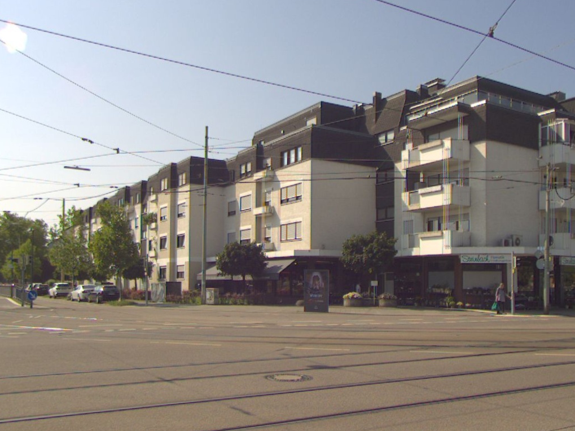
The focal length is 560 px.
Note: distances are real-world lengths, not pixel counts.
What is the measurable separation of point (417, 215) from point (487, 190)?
18.0 ft

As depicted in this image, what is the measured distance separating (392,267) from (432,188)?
289 inches

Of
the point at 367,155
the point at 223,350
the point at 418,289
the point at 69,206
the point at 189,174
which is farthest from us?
the point at 69,206

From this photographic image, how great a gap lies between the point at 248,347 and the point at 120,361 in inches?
125

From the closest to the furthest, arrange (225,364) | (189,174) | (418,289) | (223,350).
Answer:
(225,364) < (223,350) < (418,289) < (189,174)

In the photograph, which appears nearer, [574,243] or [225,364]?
[225,364]

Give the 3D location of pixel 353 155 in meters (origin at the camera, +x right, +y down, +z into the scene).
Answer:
(4.08, -3.53, 35.46)

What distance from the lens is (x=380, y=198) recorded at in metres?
42.7

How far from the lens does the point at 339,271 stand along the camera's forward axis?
41125mm

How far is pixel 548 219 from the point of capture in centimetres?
3678

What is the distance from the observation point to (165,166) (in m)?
52.8

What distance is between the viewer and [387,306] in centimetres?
3230

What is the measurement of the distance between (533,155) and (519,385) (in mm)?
33116

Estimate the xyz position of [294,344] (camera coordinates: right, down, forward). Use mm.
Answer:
(164, 2858, 12612)

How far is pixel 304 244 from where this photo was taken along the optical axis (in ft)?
131

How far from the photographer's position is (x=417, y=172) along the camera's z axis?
39.6m

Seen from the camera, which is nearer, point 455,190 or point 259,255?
point 455,190

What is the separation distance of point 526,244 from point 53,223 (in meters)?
42.8

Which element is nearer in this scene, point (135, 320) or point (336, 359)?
point (336, 359)

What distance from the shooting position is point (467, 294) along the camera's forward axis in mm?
35929

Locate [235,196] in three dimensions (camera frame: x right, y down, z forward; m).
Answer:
(-4.64, -1.57, 48.62)

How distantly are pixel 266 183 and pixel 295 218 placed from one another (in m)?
5.29

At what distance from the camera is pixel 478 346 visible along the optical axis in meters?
13.0
